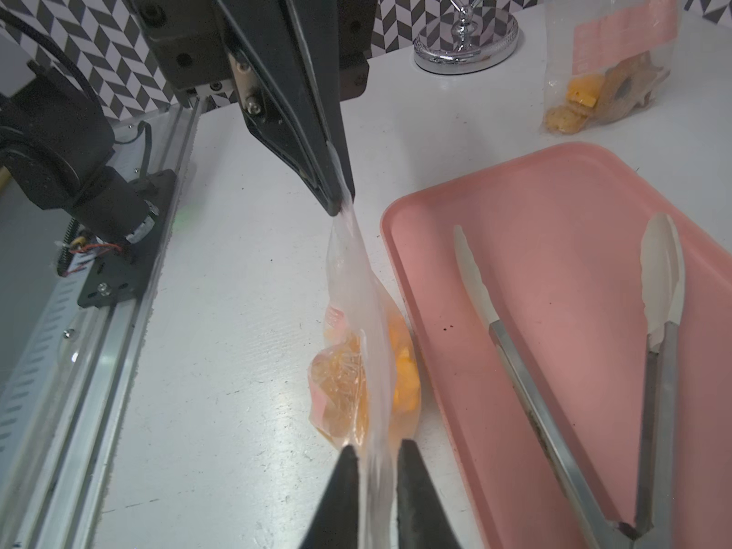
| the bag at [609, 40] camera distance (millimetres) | 290 |
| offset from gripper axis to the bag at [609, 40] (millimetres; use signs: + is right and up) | 234, 151 |
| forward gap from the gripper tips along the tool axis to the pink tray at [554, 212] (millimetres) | 220 |
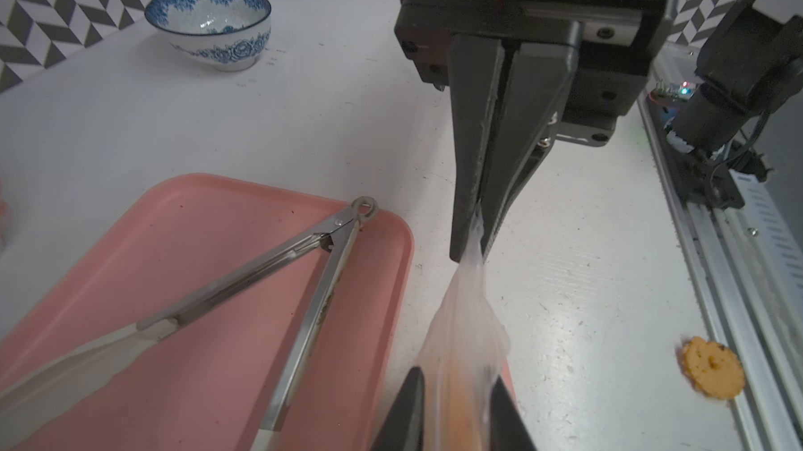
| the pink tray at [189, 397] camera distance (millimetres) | 187 |
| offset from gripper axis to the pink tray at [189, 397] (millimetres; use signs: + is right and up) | -157, -98 |
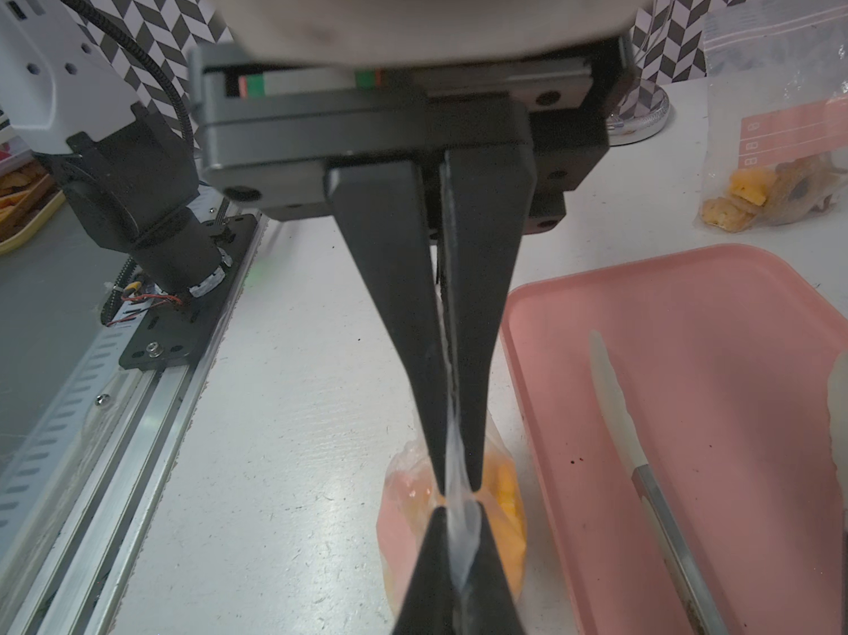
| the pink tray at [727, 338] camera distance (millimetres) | 269 |
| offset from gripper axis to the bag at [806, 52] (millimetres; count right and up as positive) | 282, 124 |
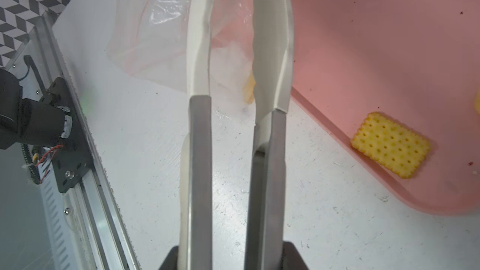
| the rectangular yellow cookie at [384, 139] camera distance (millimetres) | 195 |
